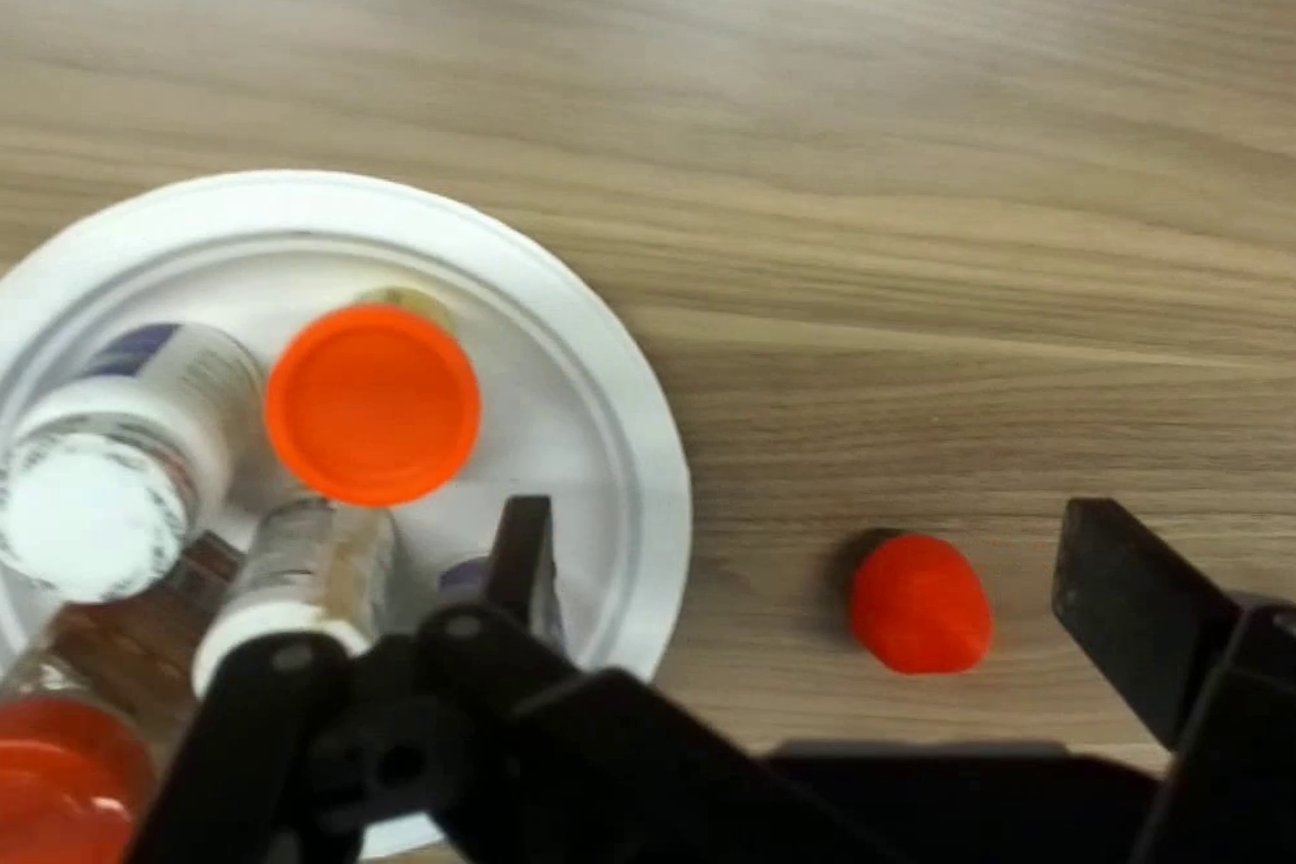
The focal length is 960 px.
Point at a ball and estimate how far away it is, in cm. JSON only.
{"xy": [919, 605], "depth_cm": 29.3}
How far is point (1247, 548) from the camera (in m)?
0.354
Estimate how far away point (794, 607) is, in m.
0.333
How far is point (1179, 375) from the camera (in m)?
0.327
